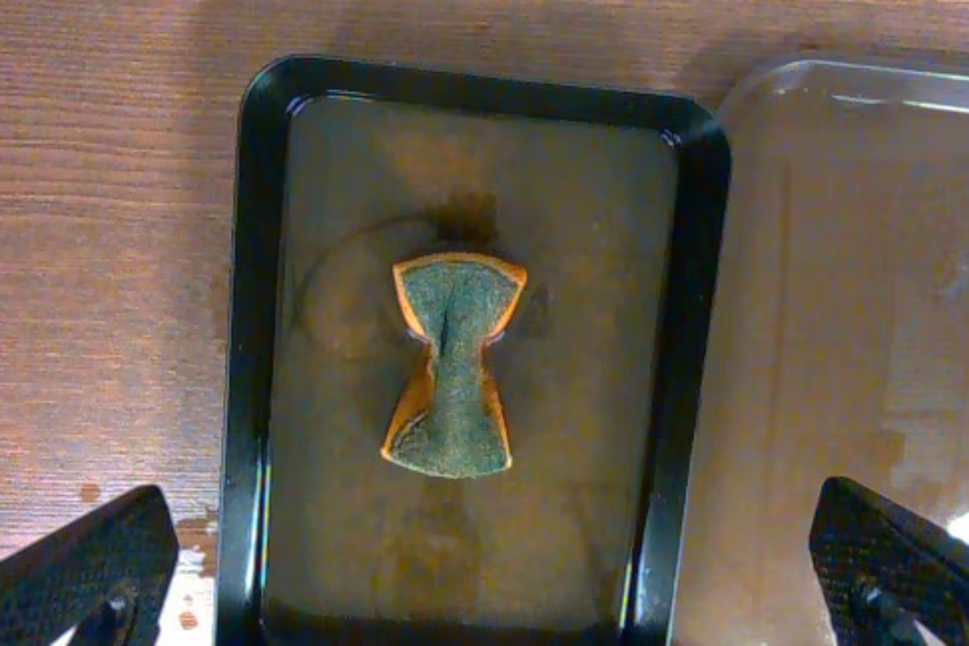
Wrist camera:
1. How far should you strafe to line up with the tray at (597, 156)?
0.044 m to the right
2. How far should you strafe to line up with the sponge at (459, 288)?
0.015 m to the left
3. Project the fingertip-to-sponge vector onto the approach axis: how long is it?
approximately 0.163 m
4. How far does the arm still need to advance before the fingertips are even with the tray at (597, 156)?
approximately 0.213 m
